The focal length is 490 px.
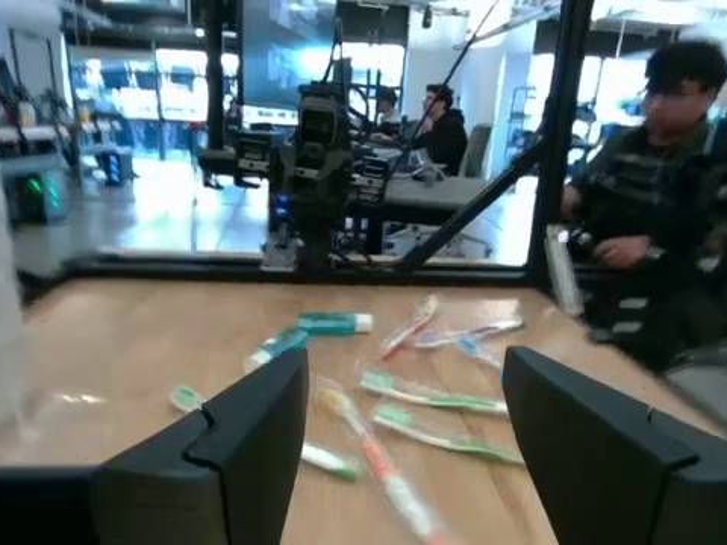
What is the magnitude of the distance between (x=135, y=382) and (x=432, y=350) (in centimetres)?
31.0

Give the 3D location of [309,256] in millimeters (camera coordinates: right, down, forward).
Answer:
(-84, -25, 766)

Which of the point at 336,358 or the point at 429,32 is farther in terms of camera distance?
the point at 429,32

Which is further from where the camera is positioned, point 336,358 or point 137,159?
point 137,159

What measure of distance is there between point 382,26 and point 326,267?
167.56 inches

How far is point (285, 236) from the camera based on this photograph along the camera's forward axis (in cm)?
80.6

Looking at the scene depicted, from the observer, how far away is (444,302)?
2.320ft

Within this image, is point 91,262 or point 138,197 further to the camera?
point 138,197

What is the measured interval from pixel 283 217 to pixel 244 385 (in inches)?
27.21

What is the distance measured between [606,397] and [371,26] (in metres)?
4.846

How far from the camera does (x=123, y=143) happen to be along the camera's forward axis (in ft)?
16.123

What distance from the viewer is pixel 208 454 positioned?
0.061 metres

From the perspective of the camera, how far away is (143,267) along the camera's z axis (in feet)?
2.417

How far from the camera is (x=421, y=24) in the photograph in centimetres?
445.1

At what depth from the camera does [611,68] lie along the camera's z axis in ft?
14.320

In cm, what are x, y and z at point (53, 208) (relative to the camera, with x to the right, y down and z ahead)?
(-271.6, -56.4, 424.3)

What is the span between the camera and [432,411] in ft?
1.436
